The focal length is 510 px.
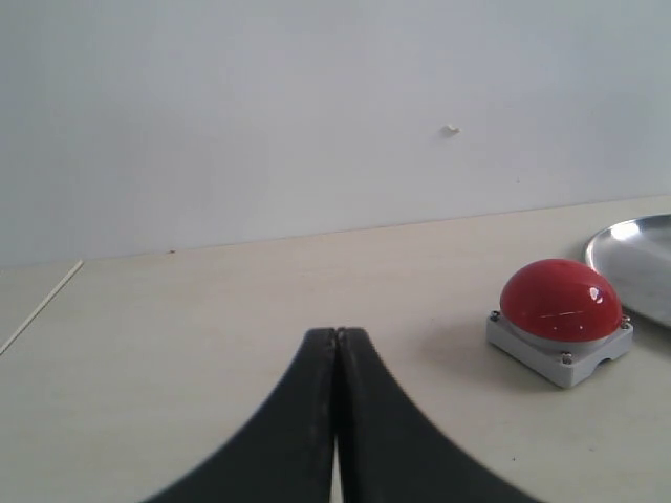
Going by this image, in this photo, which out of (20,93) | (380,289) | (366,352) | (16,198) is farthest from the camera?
(16,198)

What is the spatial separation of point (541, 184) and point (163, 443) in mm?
545

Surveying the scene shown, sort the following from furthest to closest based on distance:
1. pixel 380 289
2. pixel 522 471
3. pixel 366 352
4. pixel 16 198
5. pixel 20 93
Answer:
pixel 16 198 → pixel 20 93 → pixel 380 289 → pixel 522 471 → pixel 366 352

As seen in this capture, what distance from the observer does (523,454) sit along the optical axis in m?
0.352

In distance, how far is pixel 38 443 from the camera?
41.3 centimetres

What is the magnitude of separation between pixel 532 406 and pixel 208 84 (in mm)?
479

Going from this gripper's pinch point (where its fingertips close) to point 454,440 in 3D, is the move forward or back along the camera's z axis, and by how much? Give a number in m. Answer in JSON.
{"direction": "forward", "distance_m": 0.249}

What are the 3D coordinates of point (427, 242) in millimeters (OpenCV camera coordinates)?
(119, 18, 657)

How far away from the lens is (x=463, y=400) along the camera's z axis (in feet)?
1.319

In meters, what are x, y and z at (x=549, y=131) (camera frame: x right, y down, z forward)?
(0.271, -0.122, 0.652)

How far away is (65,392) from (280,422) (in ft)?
1.544

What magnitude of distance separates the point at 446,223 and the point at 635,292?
248mm

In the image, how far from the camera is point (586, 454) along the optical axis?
0.346 m

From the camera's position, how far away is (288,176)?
2.199 feet

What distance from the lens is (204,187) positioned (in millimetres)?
674

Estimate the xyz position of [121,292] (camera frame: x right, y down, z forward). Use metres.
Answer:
(-0.258, 0.078, 0.630)

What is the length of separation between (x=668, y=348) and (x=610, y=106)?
1.086 ft

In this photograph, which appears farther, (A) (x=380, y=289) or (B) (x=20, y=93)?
(B) (x=20, y=93)

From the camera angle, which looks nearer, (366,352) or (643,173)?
(366,352)

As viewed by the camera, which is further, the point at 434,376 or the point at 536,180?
the point at 536,180

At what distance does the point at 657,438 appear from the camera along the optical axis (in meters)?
0.350

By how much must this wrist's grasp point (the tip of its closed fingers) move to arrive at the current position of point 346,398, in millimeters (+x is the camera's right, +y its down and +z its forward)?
(1, -2, -29)

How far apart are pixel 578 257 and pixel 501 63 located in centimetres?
24.0

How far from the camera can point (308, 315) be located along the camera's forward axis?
0.535 meters

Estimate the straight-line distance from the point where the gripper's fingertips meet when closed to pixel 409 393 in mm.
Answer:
317

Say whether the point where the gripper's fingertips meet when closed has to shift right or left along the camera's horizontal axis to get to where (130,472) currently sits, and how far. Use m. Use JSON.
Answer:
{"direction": "left", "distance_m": 0.149}

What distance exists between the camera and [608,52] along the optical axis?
1.994 ft
